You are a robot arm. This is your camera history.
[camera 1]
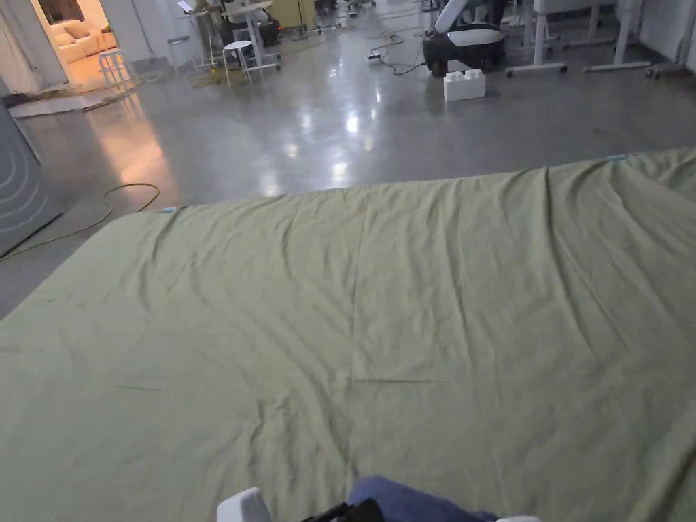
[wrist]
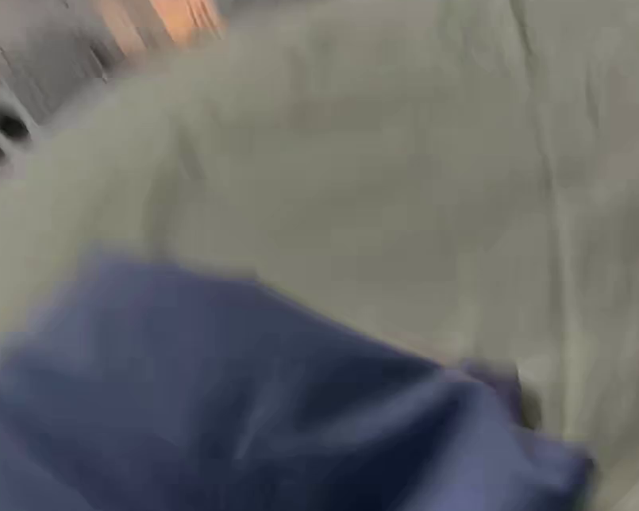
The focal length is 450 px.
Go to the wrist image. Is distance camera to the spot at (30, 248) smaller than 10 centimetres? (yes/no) No
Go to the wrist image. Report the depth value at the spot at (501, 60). About 28.3 centimetres.
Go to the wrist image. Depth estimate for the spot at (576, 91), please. 23.0 centimetres, roughly.
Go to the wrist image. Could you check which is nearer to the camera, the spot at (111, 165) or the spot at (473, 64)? The spot at (473, 64) is closer to the camera.
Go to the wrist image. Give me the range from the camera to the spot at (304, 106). Approximately 30.4 centimetres.
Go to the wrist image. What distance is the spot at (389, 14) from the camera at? Estimated at 43.8 centimetres.
